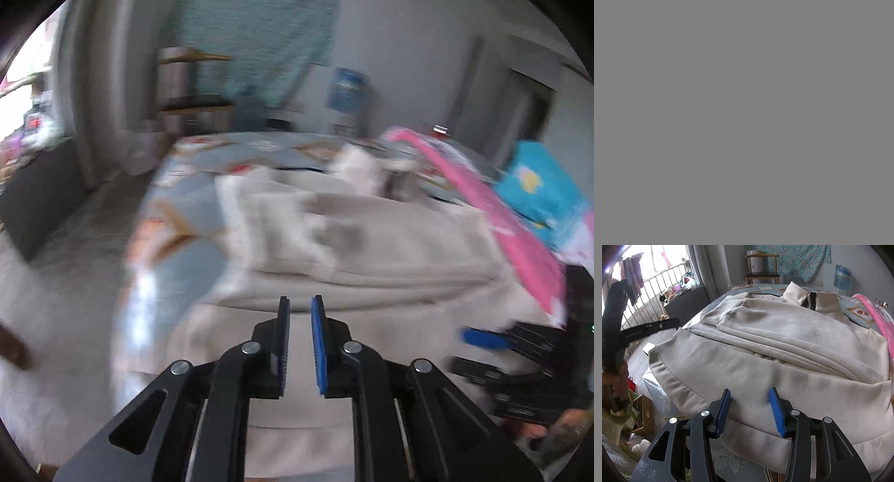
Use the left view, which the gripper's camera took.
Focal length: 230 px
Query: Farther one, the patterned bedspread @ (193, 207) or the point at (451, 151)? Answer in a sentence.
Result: Out of the patterned bedspread @ (193, 207) and the point at (451, 151), the one further from the camera is the point at (451, 151).
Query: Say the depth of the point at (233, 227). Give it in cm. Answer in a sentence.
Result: Along the camera's viewing axis, the point at (233, 227) is 24.3 cm out.
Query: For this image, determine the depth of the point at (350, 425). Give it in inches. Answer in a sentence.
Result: Measured from the camera, the point at (350, 425) is 5.0 in away.
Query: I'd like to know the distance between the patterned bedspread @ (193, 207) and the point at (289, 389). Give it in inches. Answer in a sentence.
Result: The distance from the patterned bedspread @ (193, 207) to the point at (289, 389) is 9.0 in.
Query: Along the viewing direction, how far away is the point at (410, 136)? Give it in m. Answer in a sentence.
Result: The point at (410, 136) appears at a camera distance of 0.702 m.
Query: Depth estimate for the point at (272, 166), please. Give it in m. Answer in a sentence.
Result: The point at (272, 166) has a depth from the camera of 0.376 m.
